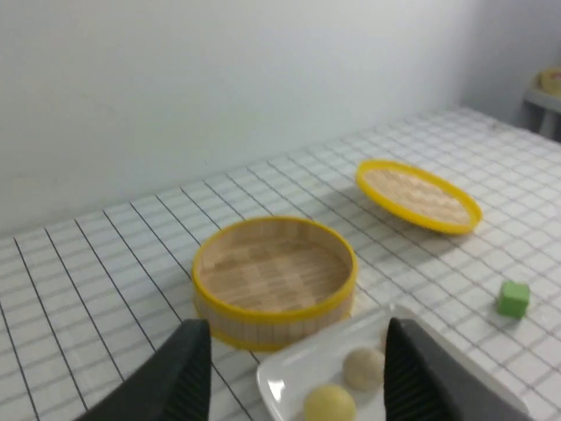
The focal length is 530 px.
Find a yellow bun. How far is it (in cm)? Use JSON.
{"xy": [335, 402], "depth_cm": 55.4}
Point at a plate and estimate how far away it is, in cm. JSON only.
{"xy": [304, 367], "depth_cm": 63.3}
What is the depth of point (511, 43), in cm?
132.4
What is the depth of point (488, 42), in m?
1.28
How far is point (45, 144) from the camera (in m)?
0.84
